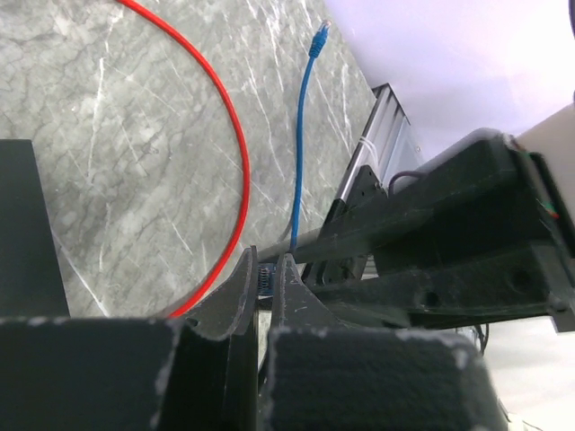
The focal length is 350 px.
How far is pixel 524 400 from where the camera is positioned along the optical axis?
1.284m

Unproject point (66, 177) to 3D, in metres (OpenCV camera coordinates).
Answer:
(-0.143, -0.026, 0.226)

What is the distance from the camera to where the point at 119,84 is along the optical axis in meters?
0.259

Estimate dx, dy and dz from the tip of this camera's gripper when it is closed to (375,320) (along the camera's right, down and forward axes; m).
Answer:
(0.050, 0.033, 0.025)

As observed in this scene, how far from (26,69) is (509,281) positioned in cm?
28.3

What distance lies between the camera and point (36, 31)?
22.4 centimetres

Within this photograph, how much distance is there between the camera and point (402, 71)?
1.891ft

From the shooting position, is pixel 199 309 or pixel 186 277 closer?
pixel 199 309

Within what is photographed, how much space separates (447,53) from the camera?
52.6 centimetres

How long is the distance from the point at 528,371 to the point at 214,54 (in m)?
1.381

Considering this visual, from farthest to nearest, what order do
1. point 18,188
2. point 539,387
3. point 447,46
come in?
point 539,387 → point 447,46 → point 18,188

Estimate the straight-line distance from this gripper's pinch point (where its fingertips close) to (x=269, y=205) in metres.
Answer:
0.214

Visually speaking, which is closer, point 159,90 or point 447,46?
point 159,90

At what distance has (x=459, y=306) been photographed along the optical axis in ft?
0.434

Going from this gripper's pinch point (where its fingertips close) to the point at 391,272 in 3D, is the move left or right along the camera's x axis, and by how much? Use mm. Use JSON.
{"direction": "right", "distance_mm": 63}

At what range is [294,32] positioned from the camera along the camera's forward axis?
1.404ft

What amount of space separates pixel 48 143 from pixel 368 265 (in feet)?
1.199

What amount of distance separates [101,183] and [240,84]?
17.4 cm

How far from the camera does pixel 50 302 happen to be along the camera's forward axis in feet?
0.628

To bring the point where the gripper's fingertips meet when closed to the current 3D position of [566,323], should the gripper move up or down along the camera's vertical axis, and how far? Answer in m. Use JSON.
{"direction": "down", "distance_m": 0.020}

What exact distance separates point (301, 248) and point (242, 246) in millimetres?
163

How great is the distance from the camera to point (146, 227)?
0.859ft

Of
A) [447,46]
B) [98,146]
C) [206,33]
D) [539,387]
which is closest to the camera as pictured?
[98,146]

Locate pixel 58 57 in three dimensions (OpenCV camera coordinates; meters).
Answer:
(-0.152, -0.107, 0.232)

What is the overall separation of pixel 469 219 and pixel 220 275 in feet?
0.690

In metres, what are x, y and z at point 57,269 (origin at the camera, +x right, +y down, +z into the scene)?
(-0.128, 0.029, 0.196)

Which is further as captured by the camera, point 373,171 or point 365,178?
point 373,171
